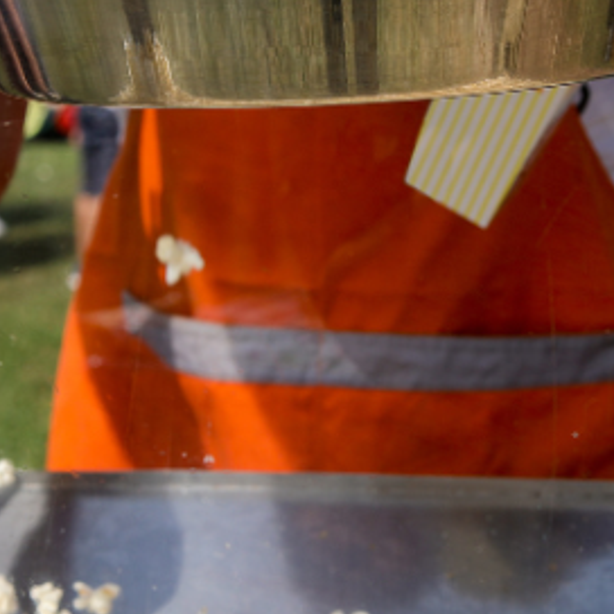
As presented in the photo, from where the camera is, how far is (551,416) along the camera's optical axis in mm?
1127

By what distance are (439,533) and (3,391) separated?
1.19 ft

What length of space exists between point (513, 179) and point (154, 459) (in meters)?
0.37

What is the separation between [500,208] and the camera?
1.09 metres

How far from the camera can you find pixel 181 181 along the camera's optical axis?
3.70ft

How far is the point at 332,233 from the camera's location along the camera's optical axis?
1.13 m

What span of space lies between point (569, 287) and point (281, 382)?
26 cm

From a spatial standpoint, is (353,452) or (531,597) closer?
(531,597)

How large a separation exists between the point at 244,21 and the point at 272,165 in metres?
0.60

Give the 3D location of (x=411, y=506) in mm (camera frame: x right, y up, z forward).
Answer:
(84, -159, 1042)

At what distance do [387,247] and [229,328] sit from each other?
154mm

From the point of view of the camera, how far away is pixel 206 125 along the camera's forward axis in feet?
3.67

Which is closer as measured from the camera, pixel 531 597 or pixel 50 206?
pixel 531 597

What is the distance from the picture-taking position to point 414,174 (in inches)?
42.7

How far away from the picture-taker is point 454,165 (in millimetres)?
1068

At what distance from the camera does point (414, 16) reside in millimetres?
522

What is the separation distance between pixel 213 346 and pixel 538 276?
285 millimetres

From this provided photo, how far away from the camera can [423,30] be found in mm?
525

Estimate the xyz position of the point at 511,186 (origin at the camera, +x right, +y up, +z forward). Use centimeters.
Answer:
(17, 10, 107)

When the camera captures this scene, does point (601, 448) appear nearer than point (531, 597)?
No

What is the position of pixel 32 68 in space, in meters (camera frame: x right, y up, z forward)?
(-0.12, 0.11, 0.58)
